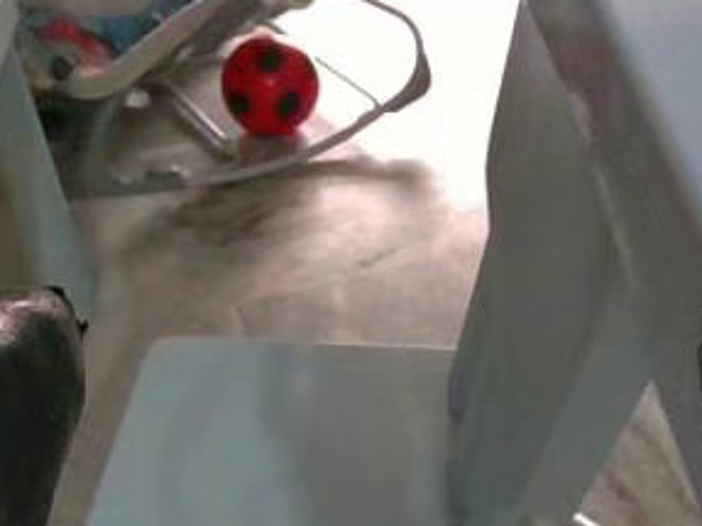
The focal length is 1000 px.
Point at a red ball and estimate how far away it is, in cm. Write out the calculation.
Pixel: (270, 79)
Endpoints: (235, 50), (304, 119)
Apparent size = √((304 - 235)² + (119 - 50)²) = 98 px
Real size ≈ 14.4 cm
Distance from the camera = focal length × real size / apparent size = 1000 × 14.4 / 98 = 146.9 cm
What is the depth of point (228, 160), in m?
1.495
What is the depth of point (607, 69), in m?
0.243
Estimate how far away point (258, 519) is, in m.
0.677
